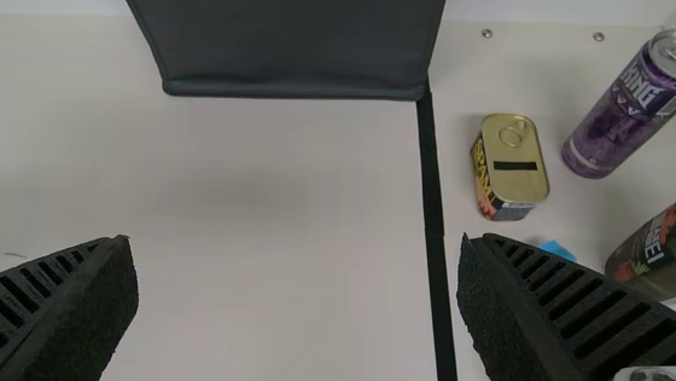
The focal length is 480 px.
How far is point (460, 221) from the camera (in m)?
0.482
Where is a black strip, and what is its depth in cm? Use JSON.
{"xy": [429, 153], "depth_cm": 51.5}
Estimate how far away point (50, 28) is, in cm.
58.4
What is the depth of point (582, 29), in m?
0.601
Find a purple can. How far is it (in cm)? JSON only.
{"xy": [675, 64], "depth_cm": 37.8}
